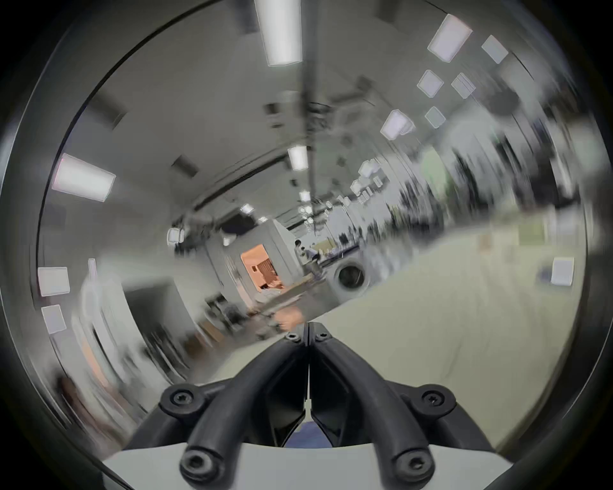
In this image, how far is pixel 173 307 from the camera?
4487 millimetres

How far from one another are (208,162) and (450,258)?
6.730 metres

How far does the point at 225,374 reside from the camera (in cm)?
86.1

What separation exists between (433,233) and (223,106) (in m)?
6.310

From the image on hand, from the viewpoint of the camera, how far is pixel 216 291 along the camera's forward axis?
631.5cm

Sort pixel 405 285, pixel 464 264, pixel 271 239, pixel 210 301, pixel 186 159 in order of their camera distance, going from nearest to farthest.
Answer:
pixel 464 264
pixel 405 285
pixel 186 159
pixel 210 301
pixel 271 239

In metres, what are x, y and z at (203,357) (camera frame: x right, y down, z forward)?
(-2.601, 2.813, 3.479)

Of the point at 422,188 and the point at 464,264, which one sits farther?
the point at 422,188

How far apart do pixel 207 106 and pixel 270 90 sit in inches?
68.94

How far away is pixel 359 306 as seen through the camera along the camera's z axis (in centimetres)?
100.6

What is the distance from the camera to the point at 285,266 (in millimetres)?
7199

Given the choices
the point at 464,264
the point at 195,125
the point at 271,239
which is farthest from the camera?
the point at 271,239

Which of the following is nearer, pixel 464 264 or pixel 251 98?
pixel 464 264

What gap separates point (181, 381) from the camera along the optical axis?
230.2 centimetres

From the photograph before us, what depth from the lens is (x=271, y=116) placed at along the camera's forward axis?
4643 mm

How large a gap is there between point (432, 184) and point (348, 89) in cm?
419.4

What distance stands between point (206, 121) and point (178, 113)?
0.893 meters

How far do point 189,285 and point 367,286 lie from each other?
5.595m

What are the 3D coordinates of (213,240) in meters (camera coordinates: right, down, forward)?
(-3.745, -0.201, 6.658)

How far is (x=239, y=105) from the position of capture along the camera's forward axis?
3700 mm

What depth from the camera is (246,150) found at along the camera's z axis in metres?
5.650

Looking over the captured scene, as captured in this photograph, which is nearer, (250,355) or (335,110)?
(250,355)

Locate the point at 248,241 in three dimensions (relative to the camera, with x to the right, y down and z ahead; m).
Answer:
(-2.473, -0.157, 7.354)
